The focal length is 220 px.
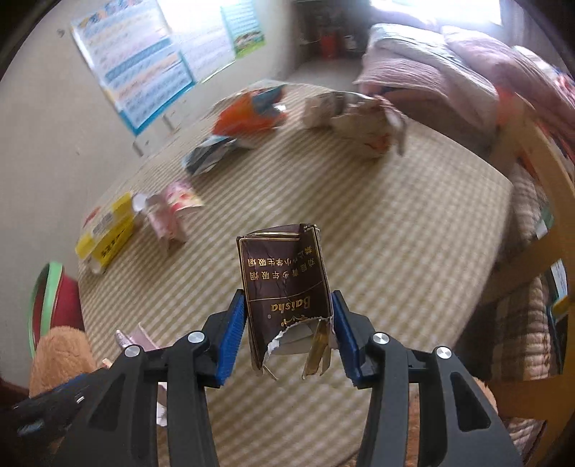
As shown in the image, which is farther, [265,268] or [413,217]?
[413,217]

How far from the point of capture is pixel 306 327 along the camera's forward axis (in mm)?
96

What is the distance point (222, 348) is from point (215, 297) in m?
0.108

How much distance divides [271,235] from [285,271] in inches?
0.84

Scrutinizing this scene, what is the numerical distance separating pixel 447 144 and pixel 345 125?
0.502ft

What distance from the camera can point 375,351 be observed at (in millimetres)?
69

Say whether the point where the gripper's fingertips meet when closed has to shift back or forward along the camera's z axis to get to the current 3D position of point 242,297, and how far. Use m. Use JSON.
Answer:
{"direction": "back", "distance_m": 0.027}

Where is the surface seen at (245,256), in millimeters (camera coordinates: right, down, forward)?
(-21, 7, 108)

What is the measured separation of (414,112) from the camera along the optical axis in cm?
28.0

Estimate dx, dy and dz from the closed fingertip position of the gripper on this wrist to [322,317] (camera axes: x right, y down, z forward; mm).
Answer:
(15, -2, -34)

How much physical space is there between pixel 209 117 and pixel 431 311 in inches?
17.23

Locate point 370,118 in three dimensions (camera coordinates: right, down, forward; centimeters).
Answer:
(7.8, -11.8, 17.7)

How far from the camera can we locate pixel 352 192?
0.659 ft

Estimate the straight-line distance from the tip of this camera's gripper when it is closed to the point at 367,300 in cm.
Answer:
6.1

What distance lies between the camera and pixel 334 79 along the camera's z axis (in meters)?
1.365

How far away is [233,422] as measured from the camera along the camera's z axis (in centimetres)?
12.0

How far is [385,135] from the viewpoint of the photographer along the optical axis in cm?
18.3

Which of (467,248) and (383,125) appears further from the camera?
(383,125)

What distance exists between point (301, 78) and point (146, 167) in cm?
171.2

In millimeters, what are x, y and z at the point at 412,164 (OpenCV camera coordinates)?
(137, -85, 205)

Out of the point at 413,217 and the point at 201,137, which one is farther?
the point at 201,137

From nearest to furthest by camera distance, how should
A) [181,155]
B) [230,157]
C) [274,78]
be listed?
[230,157]
[181,155]
[274,78]

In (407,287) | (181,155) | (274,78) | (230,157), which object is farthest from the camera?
(274,78)

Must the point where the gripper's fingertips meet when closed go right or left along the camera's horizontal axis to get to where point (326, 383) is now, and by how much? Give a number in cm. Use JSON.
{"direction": "right", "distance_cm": 2.5}

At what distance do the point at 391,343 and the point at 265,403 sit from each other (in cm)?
10.8

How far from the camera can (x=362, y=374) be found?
61 mm

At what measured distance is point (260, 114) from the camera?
0.843 ft
